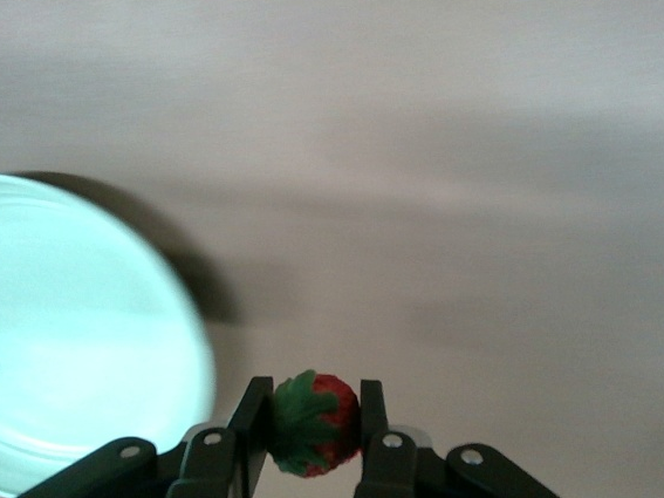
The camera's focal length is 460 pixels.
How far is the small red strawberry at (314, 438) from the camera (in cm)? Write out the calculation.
Real size: about 3.1 cm
Edge pixels: (312, 477), (320, 374)
Apparent size = sqrt((320 - 312)^2 + (477 - 374)^2) = 103 px
Depth = focal length * real size / apparent size = 460 * 3.1 / 103 = 13.8 cm
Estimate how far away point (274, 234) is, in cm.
24.0
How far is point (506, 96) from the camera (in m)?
0.215
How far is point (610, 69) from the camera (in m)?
0.211
